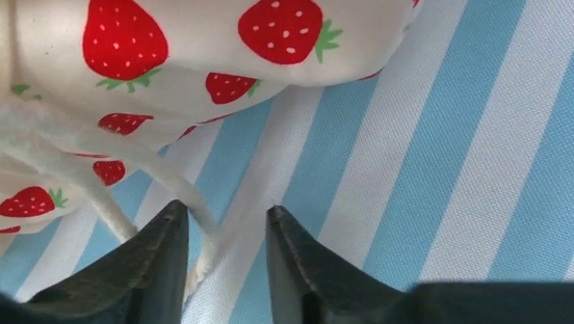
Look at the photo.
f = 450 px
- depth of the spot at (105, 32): 3 in.
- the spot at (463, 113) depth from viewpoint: 7 in.
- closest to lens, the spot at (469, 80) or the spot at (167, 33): The spot at (167, 33).
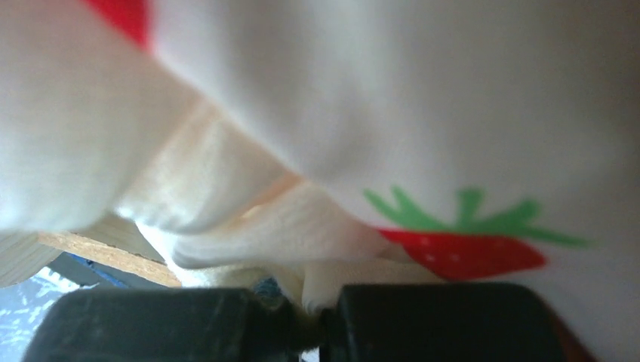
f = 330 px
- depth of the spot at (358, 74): 3 in.
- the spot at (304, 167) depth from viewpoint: 3 in.
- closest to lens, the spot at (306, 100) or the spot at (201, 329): The spot at (201, 329).
